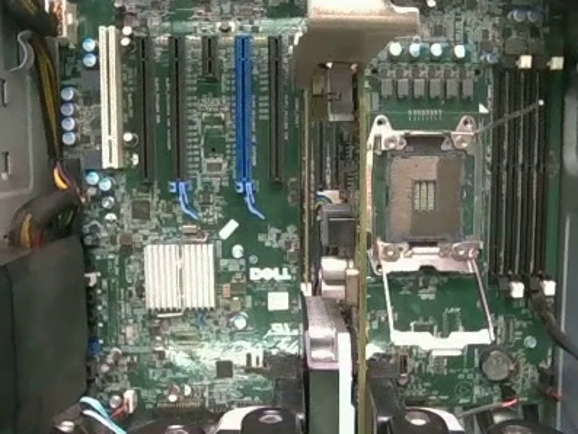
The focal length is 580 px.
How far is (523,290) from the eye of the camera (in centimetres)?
36.8

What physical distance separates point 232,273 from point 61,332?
10.8cm

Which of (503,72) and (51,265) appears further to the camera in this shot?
(503,72)

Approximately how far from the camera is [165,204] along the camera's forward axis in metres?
0.368

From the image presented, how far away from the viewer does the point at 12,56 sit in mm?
312

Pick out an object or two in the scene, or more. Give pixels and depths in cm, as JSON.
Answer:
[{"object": "CPU socket", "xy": [425, 194], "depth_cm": 36.9}, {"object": "gpu", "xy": [328, 404], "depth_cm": 13.3}, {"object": "heatsink", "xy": [179, 275], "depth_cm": 36.6}]

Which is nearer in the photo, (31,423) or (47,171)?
(31,423)

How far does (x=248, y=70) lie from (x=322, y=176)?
0.081 metres

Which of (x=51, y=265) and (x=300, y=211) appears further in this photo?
(x=300, y=211)

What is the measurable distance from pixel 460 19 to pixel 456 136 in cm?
7.4

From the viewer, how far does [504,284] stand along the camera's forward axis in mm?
360

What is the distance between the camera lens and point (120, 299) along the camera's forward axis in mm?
374

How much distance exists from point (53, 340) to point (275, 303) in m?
0.136

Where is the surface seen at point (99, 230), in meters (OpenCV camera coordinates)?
(-0.121, 0.009, 0.368)

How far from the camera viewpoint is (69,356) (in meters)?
0.327

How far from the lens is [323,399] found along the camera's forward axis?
13.3cm

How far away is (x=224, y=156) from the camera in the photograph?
0.365 meters

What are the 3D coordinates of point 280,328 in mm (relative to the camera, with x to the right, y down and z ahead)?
(-6, 73, 378)
